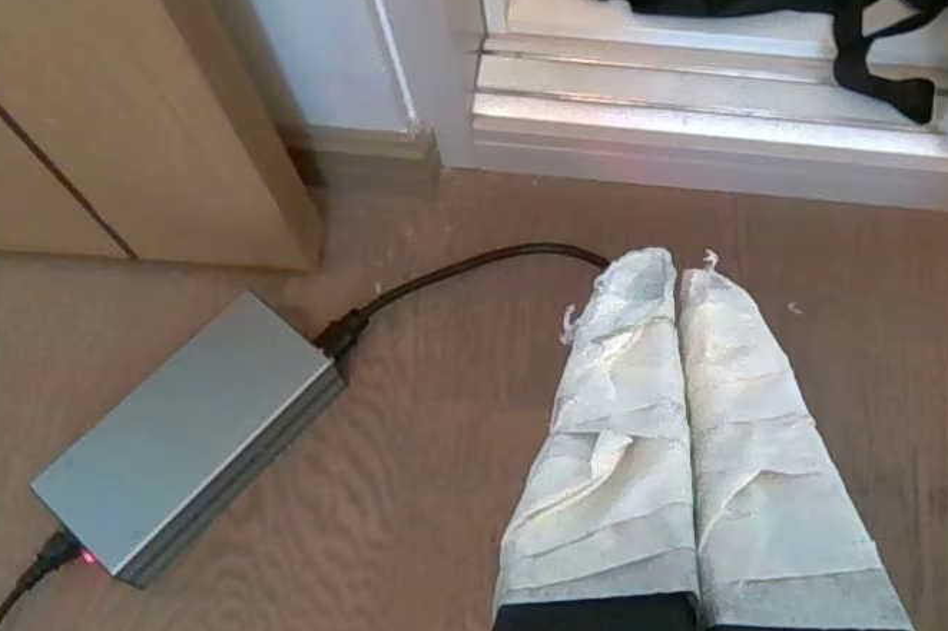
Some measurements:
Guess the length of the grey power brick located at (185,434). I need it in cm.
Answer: 21.9cm
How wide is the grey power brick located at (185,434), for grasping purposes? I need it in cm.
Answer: 11.3cm
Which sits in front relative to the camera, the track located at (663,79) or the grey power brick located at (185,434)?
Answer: the grey power brick
